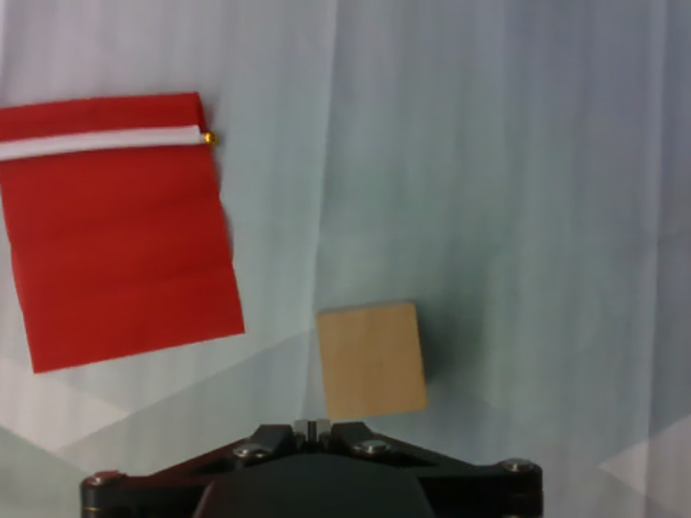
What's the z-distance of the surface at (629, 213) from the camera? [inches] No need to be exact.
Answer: 18 in
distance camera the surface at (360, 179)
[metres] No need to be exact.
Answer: 0.47 m
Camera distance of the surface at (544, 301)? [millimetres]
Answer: 458 mm
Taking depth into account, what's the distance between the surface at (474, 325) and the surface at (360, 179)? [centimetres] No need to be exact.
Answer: 13 cm
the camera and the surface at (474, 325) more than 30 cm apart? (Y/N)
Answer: Y
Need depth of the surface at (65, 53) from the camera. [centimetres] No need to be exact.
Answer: 46 cm
